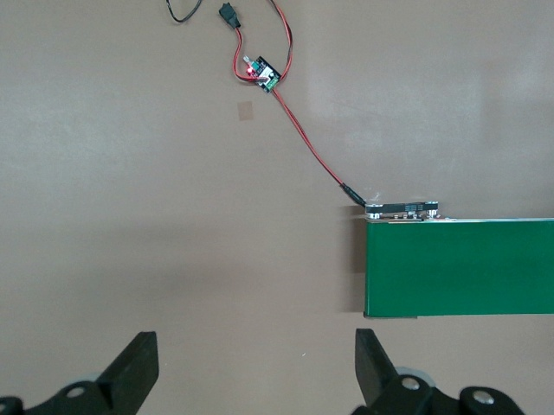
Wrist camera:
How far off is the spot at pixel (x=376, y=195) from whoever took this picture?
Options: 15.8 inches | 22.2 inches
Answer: 22.2 inches
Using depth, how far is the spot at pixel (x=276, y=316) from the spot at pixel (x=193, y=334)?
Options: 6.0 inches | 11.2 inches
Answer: 6.0 inches
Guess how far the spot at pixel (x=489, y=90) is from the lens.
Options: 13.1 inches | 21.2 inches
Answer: 21.2 inches
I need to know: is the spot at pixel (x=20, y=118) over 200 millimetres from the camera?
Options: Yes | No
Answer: Yes
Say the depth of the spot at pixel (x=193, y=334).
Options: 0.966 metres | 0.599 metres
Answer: 0.599 metres
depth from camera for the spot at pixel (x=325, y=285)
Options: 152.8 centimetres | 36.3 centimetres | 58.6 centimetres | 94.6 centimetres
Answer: 58.6 centimetres
